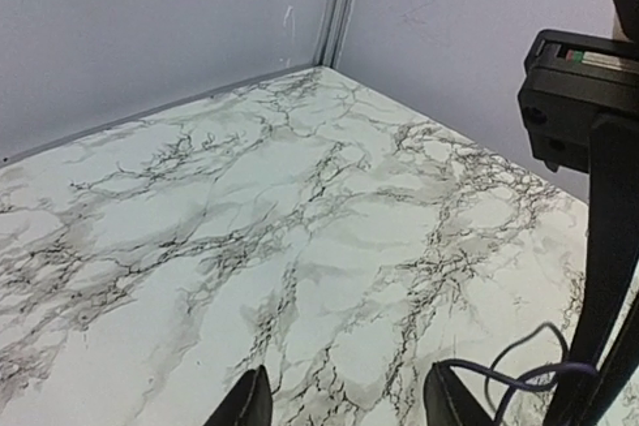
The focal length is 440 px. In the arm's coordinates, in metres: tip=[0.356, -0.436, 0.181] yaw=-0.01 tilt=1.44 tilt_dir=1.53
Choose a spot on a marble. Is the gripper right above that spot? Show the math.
Marble: pixel (294, 224)
Going straight down, the gripper lands: below the image
Error right in the image ~ -0.009 m
Error up in the image ~ 0.249 m
Image right, in the arm's axes = (cos(yaw), sin(yaw)) = (cos(-0.01), sin(-0.01)) = (1.000, -0.010)
Image up, in the arm's axes = (-sin(yaw), cos(yaw)) = (0.010, 1.000)
Move = error right * image right + error up * image up = -0.009 * (1.000, -0.010) + 0.249 * (0.010, 1.000) = (-0.007, 0.249) m
Goal = tip + move = (0.356, -0.436) + (-0.007, 0.249) = (0.349, -0.187) m
Length of the move = sqrt((-0.007)**2 + 0.249**2) = 0.249 m
Lined up (within 0.02 m)? 0.249 >= 0.02, so no
